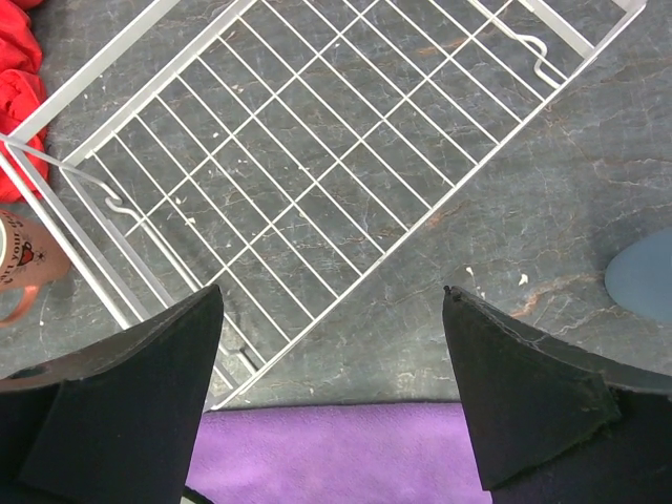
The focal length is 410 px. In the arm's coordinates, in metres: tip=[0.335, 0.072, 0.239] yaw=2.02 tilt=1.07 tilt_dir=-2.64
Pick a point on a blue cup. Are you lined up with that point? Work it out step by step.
Blue cup: at (647, 277)
Where the gripper would land if lowered vertically: (356, 316)
Error right in the image ~ 0.210 m
Error up in the image ~ 0.023 m
Image right, in the arm's axes = (cos(yaw), sin(yaw)) = (cos(2.02), sin(2.02)) = (-0.434, 0.901)
Image up, in the arm's axes = (-sin(yaw), cos(yaw)) = (-0.901, -0.434)
Move = error right * image right + error up * image up = 0.210 * (-0.434, 0.901) + 0.023 * (-0.901, -0.434) = (-0.112, 0.179) m
New position = tip + move = (0.335, 0.072) + (-0.112, 0.179) = (0.223, 0.251) m
Length of the move = sqrt((-0.112)**2 + 0.179**2) = 0.211 m
Lined up (within 0.02 m)? 0.211 >= 0.02, so no
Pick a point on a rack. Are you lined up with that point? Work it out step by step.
Rack: at (314, 158)
Where the gripper would land if lowered vertically: (356, 316)
Error right in the image ~ -0.039 m
Error up in the image ~ 0.152 m
Image right, in the arm's axes = (cos(yaw), sin(yaw)) = (cos(2.02), sin(2.02)) = (-0.434, 0.901)
Image up, in the arm's axes = (-sin(yaw), cos(yaw)) = (-0.901, -0.434)
Move = error right * image right + error up * image up = -0.039 * (-0.434, 0.901) + 0.152 * (-0.901, -0.434) = (-0.120, -0.101) m
New position = tip + move = (0.335, 0.072) + (-0.120, -0.101) = (0.215, -0.029) m
Length of the move = sqrt((-0.120)**2 + (-0.101)**2) = 0.157 m
Lined up (within 0.02 m)? 0.157 >= 0.02, so no
